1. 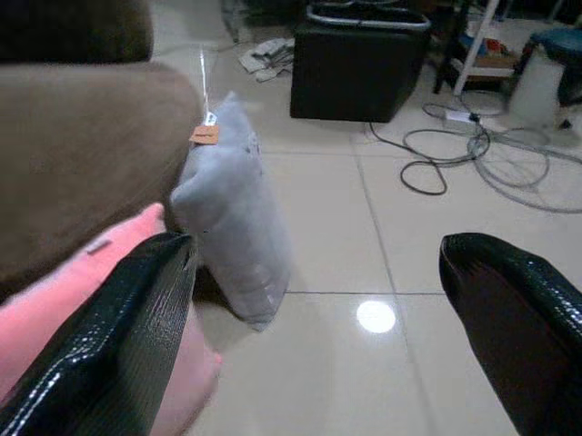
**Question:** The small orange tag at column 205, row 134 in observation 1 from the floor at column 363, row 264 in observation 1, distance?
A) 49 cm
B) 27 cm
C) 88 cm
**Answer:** A)

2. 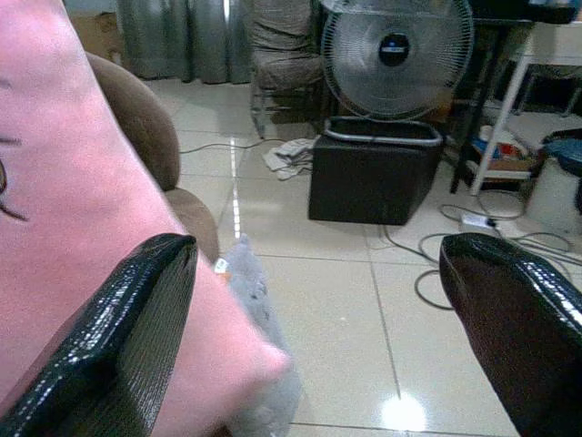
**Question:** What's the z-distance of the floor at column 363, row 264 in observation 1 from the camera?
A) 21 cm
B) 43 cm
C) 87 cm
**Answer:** C)

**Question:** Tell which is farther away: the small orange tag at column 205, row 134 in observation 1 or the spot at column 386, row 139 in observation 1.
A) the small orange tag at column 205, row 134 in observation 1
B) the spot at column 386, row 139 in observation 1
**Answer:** B)

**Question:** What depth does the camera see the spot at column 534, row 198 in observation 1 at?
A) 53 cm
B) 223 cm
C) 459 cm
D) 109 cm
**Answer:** D)

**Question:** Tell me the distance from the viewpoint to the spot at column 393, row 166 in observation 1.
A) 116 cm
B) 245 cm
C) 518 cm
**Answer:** A)

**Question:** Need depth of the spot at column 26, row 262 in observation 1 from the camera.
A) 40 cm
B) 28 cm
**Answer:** A)

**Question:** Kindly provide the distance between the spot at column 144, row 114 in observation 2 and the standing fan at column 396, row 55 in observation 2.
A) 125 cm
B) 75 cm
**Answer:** B)

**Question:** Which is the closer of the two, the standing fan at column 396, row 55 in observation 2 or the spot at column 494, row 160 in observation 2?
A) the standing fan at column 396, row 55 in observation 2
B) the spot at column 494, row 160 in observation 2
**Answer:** A)

